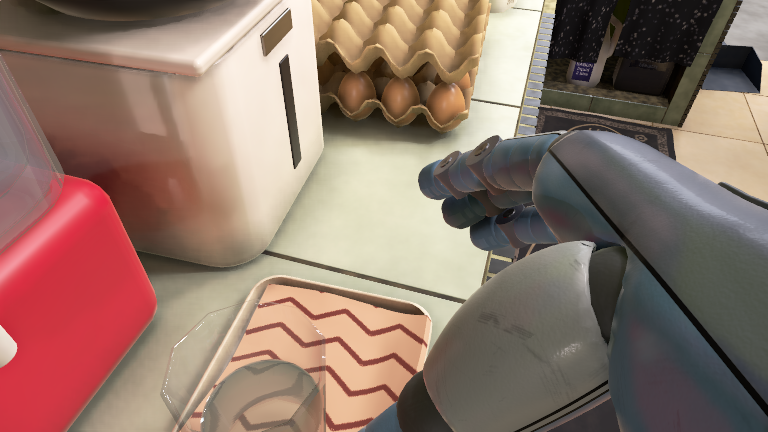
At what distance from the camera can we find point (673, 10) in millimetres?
1714

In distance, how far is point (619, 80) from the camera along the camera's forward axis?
203.0 centimetres

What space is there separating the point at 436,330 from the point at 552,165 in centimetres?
27.8

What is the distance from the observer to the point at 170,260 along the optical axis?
1.364 feet

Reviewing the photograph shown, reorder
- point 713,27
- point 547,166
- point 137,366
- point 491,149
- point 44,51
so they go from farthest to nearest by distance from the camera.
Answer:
point 713,27 → point 137,366 → point 44,51 → point 491,149 → point 547,166

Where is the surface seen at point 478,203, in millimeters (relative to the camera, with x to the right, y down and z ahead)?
(34, -4, 184)

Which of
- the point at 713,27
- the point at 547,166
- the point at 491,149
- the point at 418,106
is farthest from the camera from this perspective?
the point at 713,27

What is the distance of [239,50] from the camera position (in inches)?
12.57

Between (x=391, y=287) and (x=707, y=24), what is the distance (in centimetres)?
183.9

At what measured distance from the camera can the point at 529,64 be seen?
0.669 meters

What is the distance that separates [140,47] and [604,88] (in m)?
2.117

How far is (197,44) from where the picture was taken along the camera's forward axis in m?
0.293

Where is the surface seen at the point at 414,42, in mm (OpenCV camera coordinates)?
(33, -190, 559)

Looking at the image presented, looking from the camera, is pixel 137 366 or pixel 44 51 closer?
pixel 44 51

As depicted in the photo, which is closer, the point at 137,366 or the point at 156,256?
the point at 137,366

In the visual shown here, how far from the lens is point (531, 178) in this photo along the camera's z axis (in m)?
0.129

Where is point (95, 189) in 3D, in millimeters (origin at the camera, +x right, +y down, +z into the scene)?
(-165, -15, 292)

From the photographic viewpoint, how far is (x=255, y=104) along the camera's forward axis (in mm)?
354

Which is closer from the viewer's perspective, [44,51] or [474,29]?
[44,51]

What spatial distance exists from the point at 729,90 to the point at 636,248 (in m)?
2.626

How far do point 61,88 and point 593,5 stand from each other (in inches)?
72.63

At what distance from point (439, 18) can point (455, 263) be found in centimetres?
27.5

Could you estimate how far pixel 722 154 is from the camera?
1.864 meters
